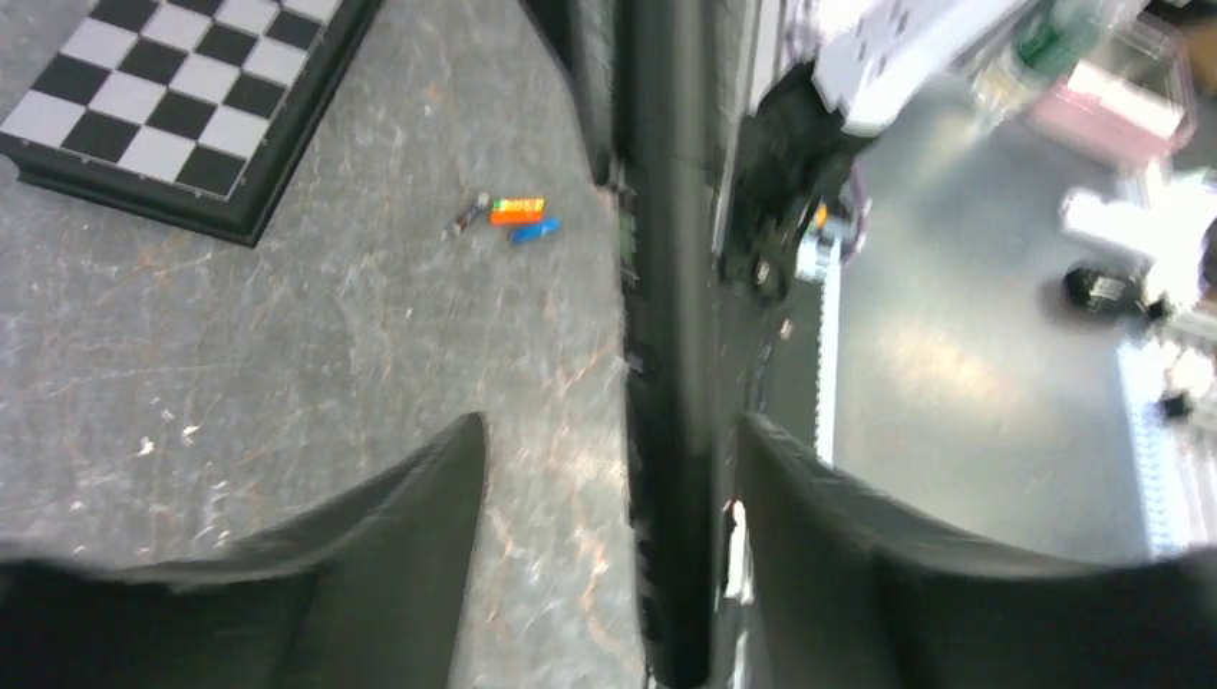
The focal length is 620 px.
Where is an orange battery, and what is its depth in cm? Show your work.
Location: (513, 211)
Edges: (490, 211), (543, 211)
Span in pixels = 543 - 490 = 53 px
Real span: about 4.3 cm
Distance from the camera = focal length * real span / span in pixels = 620 * 4.3 / 53 = 50.3 cm
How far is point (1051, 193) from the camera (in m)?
0.709
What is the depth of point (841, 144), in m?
0.459
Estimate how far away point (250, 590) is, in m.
0.053
